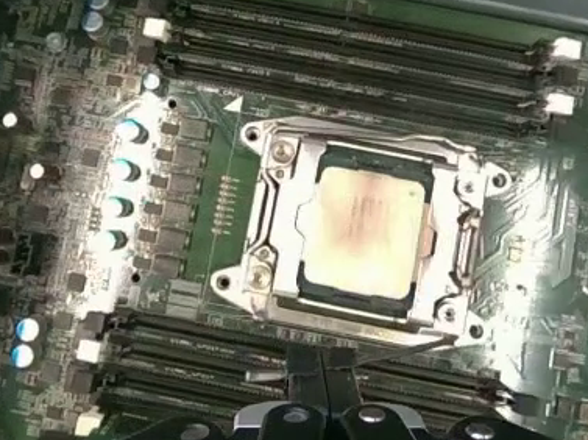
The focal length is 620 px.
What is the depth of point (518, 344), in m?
0.225
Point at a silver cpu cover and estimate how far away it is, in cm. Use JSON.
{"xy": [365, 219], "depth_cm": 22.3}
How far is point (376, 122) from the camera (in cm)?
23.4
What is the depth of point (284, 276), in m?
0.222
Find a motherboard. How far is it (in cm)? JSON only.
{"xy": [226, 167], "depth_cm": 23.3}
